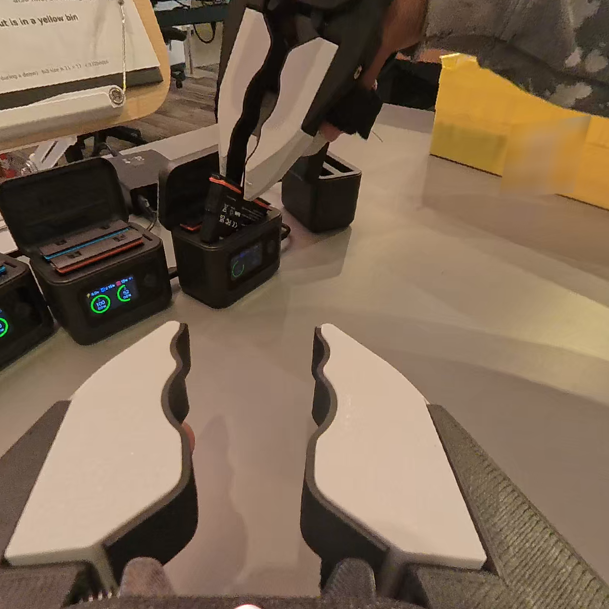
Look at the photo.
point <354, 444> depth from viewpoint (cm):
8.0
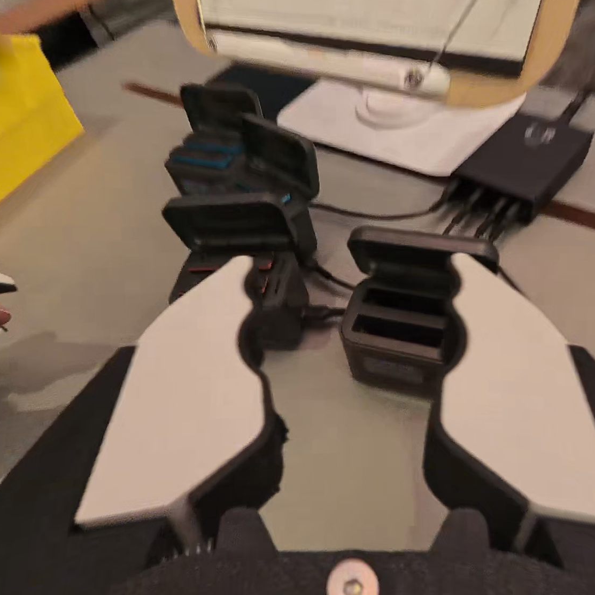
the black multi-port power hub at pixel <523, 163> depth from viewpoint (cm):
30.7
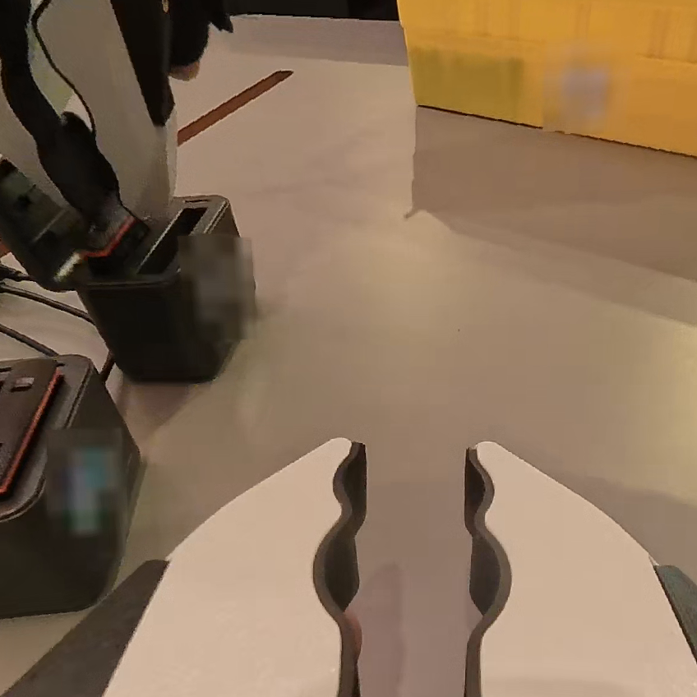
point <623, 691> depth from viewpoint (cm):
6.5
